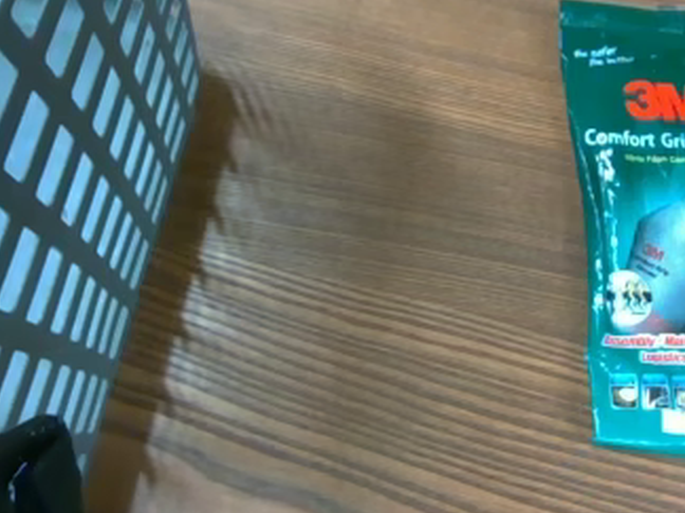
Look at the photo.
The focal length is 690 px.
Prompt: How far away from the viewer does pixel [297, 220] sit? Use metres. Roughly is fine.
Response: It's 0.43 m away.

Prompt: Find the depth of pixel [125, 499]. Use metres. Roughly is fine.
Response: Pixel [125, 499] sits about 0.39 m away.

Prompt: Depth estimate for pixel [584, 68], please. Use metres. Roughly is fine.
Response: Roughly 0.43 m from the viewpoint.

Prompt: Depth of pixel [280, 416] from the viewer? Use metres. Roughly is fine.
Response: Maybe 0.39 m.

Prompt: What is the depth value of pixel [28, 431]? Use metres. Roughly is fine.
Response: About 0.09 m.

